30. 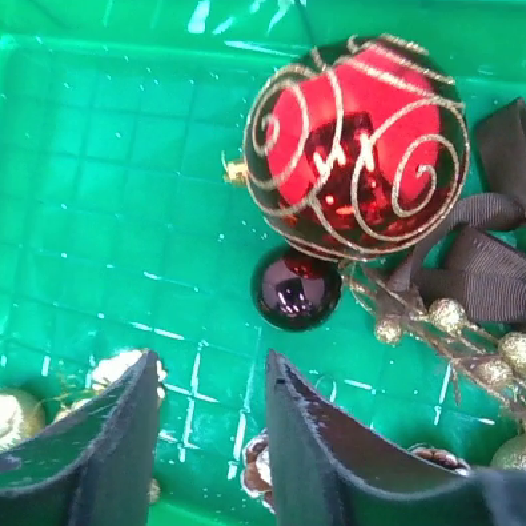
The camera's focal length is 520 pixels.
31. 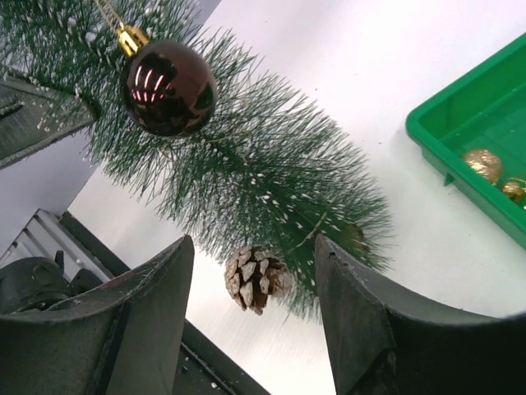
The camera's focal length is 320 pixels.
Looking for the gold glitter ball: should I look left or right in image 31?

right

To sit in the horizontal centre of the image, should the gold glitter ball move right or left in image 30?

right

